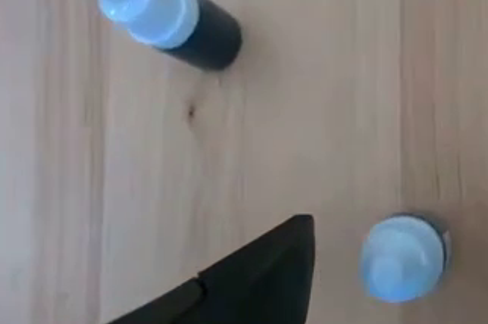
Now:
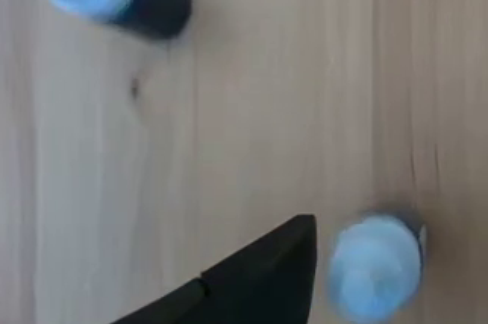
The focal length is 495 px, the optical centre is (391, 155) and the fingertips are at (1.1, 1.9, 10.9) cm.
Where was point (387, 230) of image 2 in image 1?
[414, 225]
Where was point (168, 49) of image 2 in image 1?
[221, 77]
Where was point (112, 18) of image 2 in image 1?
[177, 51]
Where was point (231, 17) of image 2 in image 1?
[275, 47]
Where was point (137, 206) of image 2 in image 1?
[190, 216]
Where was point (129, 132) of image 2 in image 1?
[185, 150]
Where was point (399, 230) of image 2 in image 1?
[425, 227]
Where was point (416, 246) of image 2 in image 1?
[440, 242]
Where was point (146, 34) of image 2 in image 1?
[203, 64]
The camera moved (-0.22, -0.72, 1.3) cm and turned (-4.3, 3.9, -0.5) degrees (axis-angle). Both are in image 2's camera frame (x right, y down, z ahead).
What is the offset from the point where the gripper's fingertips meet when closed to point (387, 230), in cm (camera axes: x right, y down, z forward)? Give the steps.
In image 1: (414, 225)
Lens distortion: small
Without the rotation = (414, 225) rotated by (4.3, -3.9, 0.5) degrees = (380, 187)
Disparity in y = 187 - 230 = -43 px
Pixels from centre = 187 - 155 = 32 px
Depth = (focal length * move down - pixels from centre * move ahead) / disparity = (495 * (-0.72) - 32 * 1.3) / (-43) = (-356.4 - 41.6) / (-43) = -398 / (-43) = 9.3 cm
Right of the camera = (x - centre x) * depth / focal length = (387 - 391) * 9.3 / 495 = -0.1 cm
Down from the camera = (y - centre y) * depth / focal length = (230 - 155) * 9.3 / 495 = 1.4 cm
Offset = (right, down, depth) - fingertips = (-0.1, 1.4, 9.3) - (1.1, 1.9, 10.9) = (-1.2, -0.5, -1.6) cm
Would closing now pinch that exact spot? yes
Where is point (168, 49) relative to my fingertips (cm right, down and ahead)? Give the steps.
In image 1: (221, 77)
Lens distortion: small
Without the rotation = (221, 77) rotated by (4.3, -3.9, 0.5) degrees = (180, 34)
Disparity in y = 34 - 49 = -15 px
Pixels from centre = 34 - 155 = -121 px
Depth = (focal length * move down - pixels from centre * move ahead) / disparity = (495 * (-0.72) - (-121) * 1.3) / (-15) = (-356.4 - (-157.3)) / (-15) = -199.1 / (-15) = 13.3 cm
Right of the camera = (x - centre x) * depth / focal length = (168 - 391) * 13.3 / 495 = -6.0 cm
Down from the camera = (y - centre y) * depth / focal length = (49 - 155) * 13.3 / 495 = -2.8 cm
Offset = (right, down, depth) - fingertips = (-6.0, -2.8, 13.3) - (1.1, 1.9, 10.9) = (-7.1, -4.7, 2.4) cm
Would closing now pinch that exact spot? no
